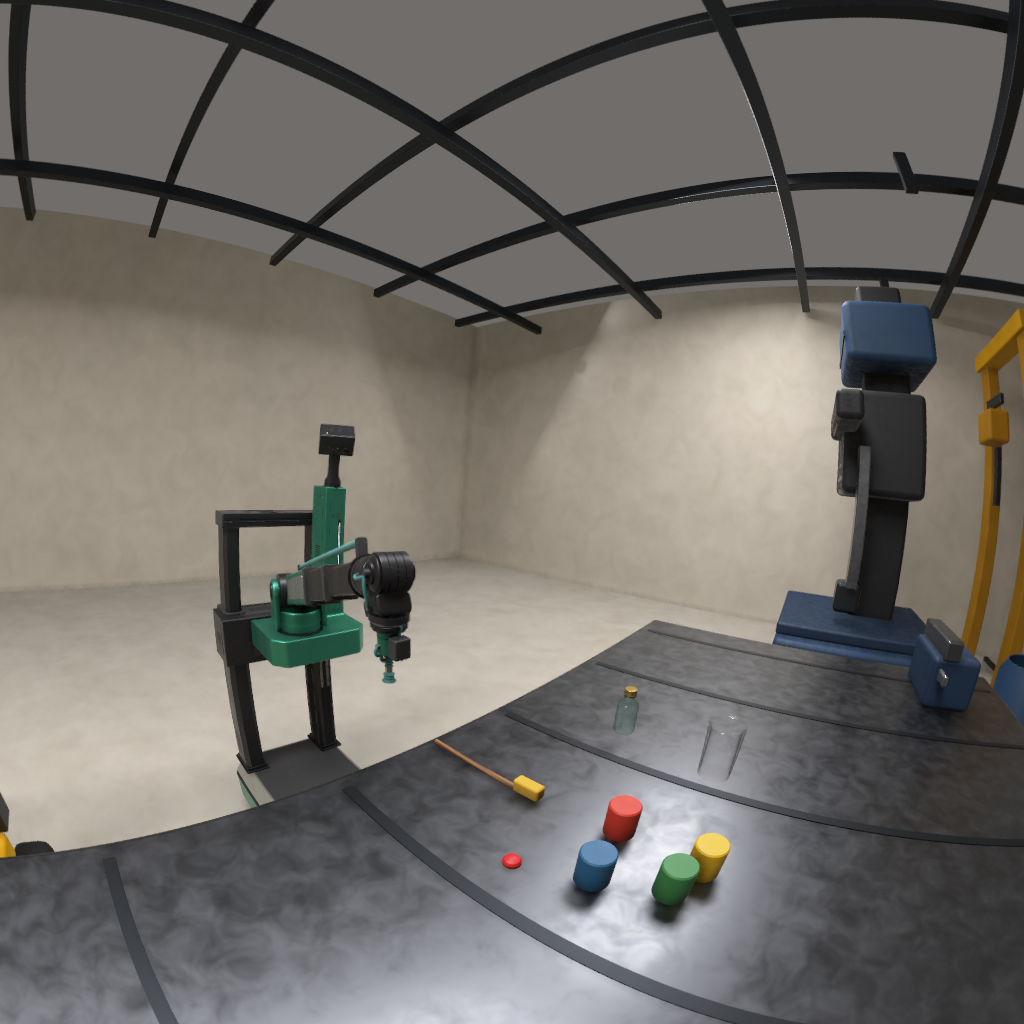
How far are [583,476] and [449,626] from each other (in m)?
3.15

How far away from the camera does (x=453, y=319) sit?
7111 mm

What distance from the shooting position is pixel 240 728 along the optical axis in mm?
1288

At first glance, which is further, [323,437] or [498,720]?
[323,437]

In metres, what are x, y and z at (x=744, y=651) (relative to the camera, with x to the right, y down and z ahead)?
(0.927, 0.556, 1.532)

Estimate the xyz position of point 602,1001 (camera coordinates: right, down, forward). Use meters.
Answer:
(0.108, 0.586, 0.283)

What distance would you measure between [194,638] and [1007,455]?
829.4 cm

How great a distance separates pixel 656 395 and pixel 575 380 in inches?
51.98

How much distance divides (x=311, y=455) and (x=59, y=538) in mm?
3488

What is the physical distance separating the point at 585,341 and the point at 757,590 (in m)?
4.22

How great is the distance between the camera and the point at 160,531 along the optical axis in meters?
3.94

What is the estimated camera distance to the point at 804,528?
4.35m

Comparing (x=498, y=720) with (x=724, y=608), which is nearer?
(x=498, y=720)

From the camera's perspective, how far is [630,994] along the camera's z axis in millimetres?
289

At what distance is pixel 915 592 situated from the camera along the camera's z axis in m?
3.44

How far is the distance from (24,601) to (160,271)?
3.90 metres

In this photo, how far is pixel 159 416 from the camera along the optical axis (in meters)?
3.79

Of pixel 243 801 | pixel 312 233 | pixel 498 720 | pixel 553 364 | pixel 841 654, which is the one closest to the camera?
pixel 498 720

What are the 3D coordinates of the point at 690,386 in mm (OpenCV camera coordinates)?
(2303, -1619, 5221)

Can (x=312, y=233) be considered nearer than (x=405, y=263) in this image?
Yes

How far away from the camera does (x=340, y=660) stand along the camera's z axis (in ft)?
9.92

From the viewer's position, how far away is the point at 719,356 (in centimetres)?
494.8

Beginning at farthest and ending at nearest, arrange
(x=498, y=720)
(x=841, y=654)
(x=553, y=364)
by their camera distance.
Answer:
(x=553, y=364) > (x=841, y=654) > (x=498, y=720)
